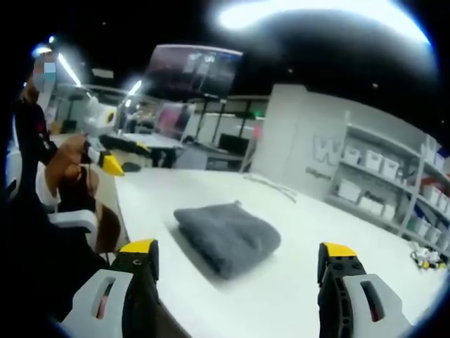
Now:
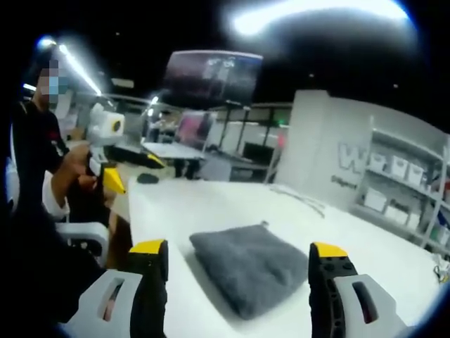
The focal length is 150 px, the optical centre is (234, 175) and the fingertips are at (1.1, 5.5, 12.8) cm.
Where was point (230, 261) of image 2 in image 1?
[210, 231]
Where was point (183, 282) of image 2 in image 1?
[169, 251]
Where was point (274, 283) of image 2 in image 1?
[247, 247]
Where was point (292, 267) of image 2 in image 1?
[262, 236]
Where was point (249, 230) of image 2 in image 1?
[225, 208]
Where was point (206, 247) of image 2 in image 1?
[188, 219]
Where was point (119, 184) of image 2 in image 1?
[119, 168]
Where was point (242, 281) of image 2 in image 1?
[221, 246]
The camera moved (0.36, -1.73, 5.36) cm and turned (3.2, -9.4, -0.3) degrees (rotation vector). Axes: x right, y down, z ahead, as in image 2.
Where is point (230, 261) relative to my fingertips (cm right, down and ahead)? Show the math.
In image 1: (210, 231)
Lens distortion: too large to triangulate
Estimated depth ≈ 20.6 cm
Right of the camera ≈ -0.6 cm
Down from the camera ≈ 13.4 cm
From the fingertips = (right, down, depth) - fingertips = (-0.6, 13.4, 20.6) - (1.1, 5.5, 12.8) = (-1.7, 7.9, 7.8) cm
If I closed now, would that point be between the fingertips? no
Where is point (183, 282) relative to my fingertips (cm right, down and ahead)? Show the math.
In image 1: (169, 251)
Lens distortion: too large to triangulate
Estimated depth ≈ 18.8 cm
Right of the camera ≈ -8.3 cm
Down from the camera ≈ 17.5 cm
From the fingertips = (right, down, depth) - fingertips = (-8.3, 17.5, 18.8) - (1.1, 5.5, 12.8) = (-9.4, 12.0, 6.0) cm
If I closed now, would that point be between the fingertips? no
